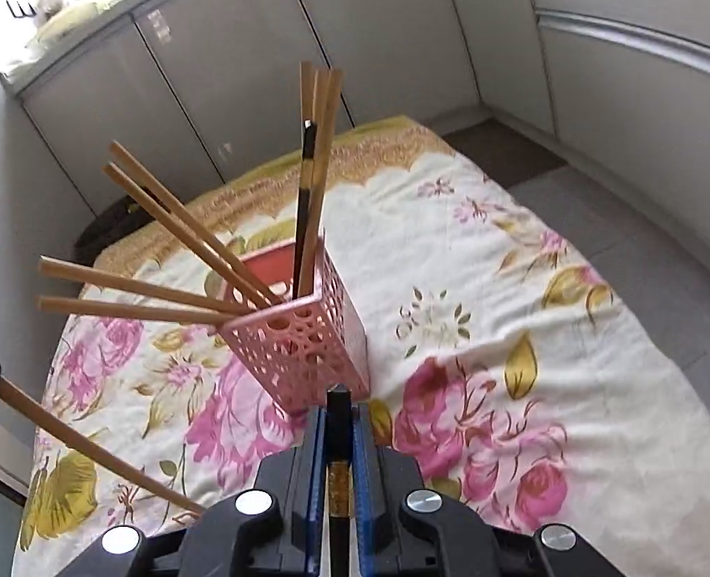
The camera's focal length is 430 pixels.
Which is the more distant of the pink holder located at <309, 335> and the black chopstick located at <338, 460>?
pink holder
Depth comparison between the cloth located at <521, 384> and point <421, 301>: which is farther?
point <421, 301>
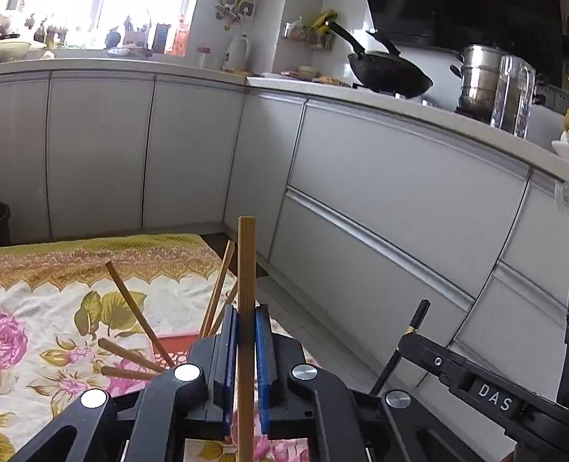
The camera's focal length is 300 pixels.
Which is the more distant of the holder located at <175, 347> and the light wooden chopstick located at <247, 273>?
holder
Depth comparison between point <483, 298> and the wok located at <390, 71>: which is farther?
wok located at <390, 71>
